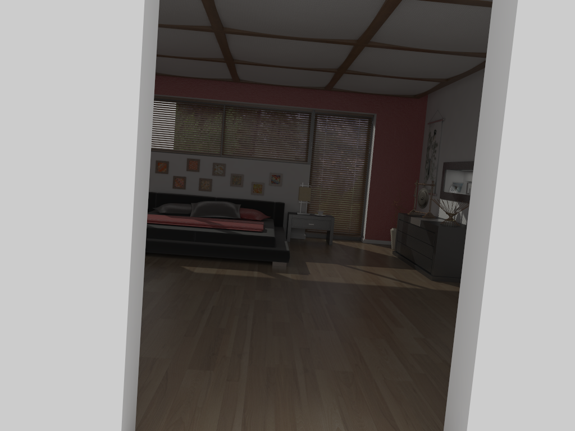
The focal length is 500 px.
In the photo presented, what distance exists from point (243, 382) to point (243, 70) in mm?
5027

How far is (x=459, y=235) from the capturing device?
547 centimetres

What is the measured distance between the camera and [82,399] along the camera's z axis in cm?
169

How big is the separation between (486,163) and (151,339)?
85.5 inches

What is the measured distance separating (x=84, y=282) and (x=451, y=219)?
4.80 m

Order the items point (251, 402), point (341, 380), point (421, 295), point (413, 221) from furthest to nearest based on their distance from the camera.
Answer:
1. point (413, 221)
2. point (421, 295)
3. point (341, 380)
4. point (251, 402)

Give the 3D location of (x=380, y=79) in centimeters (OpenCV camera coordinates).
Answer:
(122, -177, 651)

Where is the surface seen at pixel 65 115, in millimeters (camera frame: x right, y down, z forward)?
(-712, -321, 1602)

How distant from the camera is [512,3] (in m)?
1.66

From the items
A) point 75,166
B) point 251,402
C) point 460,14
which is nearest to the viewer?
point 75,166

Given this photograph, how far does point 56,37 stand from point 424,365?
2.51m

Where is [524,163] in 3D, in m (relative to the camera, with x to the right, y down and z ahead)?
(0.80, -0.18, 1.67)

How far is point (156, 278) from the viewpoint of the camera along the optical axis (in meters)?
4.56

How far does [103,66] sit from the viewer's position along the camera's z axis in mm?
1593

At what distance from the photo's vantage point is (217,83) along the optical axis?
786 cm

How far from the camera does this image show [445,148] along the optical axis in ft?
23.0

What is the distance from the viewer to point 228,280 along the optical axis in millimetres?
4704

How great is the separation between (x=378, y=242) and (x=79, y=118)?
696 cm

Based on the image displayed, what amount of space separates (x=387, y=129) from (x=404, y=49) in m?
3.15

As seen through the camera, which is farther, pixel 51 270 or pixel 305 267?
pixel 305 267

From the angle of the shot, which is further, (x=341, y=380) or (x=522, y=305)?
(x=341, y=380)

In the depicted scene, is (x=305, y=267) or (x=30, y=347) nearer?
(x=30, y=347)

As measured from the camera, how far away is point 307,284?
189 inches
